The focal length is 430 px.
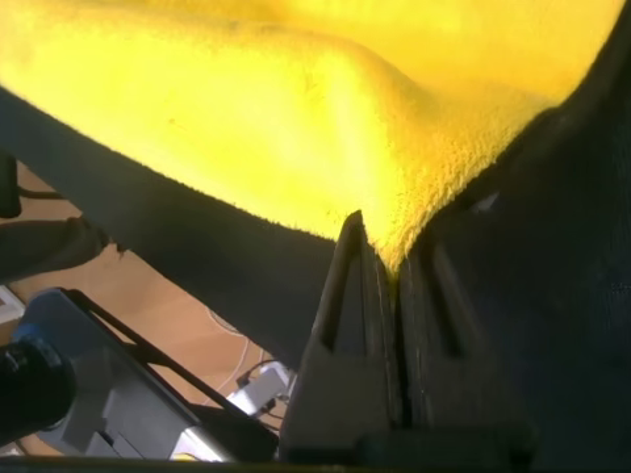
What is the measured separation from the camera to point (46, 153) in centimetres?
37.9

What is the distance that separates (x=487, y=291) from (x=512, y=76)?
10.2cm

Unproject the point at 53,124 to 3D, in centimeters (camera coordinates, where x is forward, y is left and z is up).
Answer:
(36.7, 21.4, 9.2)

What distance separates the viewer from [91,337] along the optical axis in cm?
37.4

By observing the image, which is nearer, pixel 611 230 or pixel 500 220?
pixel 611 230

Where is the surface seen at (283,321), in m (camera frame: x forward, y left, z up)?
(0.284, 0.020, -0.056)

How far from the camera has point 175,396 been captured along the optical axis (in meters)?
0.341

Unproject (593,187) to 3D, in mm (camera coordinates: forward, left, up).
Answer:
(177, -122, 22)

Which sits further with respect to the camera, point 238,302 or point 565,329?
point 238,302

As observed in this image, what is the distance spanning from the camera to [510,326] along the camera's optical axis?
0.207 meters

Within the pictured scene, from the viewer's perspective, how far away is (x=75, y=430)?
40.6cm

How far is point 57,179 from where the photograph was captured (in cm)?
38.0

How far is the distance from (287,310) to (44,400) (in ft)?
0.819

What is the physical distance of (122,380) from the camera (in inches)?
14.17

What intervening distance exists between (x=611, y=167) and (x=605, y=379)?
0.099m

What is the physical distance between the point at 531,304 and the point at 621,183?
0.068 m

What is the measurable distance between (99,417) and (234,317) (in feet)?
0.602

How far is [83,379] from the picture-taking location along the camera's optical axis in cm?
38.5

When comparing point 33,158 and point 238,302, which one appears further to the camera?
point 33,158

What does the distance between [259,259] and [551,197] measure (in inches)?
6.92

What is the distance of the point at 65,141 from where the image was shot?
1.192ft

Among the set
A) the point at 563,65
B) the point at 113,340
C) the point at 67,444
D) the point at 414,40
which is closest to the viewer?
the point at 563,65

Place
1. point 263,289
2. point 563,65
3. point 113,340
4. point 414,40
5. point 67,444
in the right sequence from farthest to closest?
point 67,444 > point 113,340 > point 263,289 > point 414,40 > point 563,65
